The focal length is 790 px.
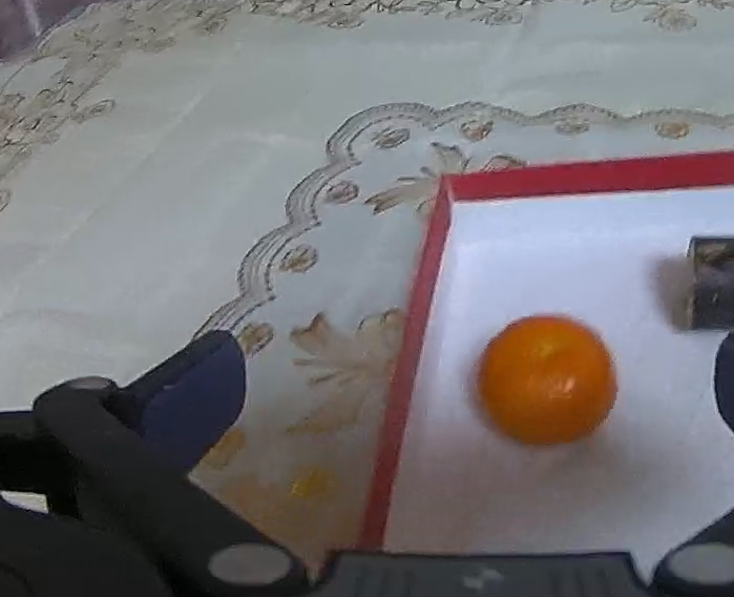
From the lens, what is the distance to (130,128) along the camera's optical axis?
492mm

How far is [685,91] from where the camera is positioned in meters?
0.39

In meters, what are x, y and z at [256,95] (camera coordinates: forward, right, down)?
(0.489, -0.073, -0.128)

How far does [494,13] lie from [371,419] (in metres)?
0.34

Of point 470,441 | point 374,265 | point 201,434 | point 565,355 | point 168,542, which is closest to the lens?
point 168,542

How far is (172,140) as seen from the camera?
0.47 m

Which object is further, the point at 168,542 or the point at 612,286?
the point at 612,286

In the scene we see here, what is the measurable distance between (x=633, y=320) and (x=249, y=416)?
0.15 metres

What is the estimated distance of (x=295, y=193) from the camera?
39.8 centimetres

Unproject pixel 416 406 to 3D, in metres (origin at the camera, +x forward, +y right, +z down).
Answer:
(0.263, 0.016, 0.036)

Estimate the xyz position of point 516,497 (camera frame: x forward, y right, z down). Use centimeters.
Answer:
(24.0, 4.5, 6.4)

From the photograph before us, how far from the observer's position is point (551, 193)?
314 mm

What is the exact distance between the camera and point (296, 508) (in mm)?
257

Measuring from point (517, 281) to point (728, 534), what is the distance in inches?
9.73

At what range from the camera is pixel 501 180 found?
12.44 inches

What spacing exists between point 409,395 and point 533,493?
5.1cm

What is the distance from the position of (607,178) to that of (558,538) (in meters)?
0.15

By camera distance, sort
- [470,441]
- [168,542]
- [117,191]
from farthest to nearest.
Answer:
[117,191] > [470,441] > [168,542]

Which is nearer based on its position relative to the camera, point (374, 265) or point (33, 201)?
point (374, 265)

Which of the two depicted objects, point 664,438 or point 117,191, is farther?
point 117,191

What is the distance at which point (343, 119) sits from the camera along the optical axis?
0.44 metres

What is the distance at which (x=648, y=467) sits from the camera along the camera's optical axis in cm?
23.4

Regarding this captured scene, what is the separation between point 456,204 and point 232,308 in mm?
107
